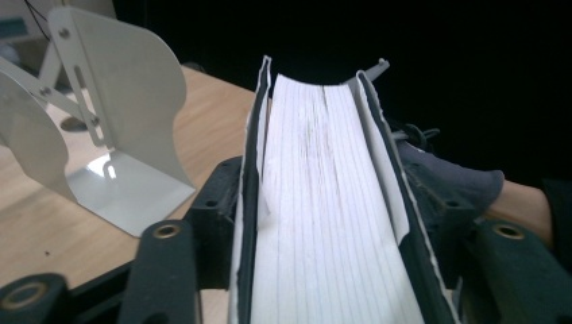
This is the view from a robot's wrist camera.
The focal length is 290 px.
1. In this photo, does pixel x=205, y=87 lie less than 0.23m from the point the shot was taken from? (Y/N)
N
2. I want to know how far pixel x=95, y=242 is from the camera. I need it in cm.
Relative to the camera, pixel x=95, y=242 sits at a depth of 28.0cm.
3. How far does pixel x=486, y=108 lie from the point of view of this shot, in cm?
Seen from the camera, pixel x=486, y=108 lies at a depth of 65.9cm.
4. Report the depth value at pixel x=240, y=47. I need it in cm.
From the viewpoint of this photo, pixel x=240, y=47 is 131.2cm away.
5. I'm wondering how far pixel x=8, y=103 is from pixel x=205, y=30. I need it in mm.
Going straight from pixel x=205, y=30 to pixel x=8, y=103 covers 1308mm.
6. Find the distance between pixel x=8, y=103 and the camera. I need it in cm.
Pixel x=8, y=103 lies at roughly 22.7cm from the camera.
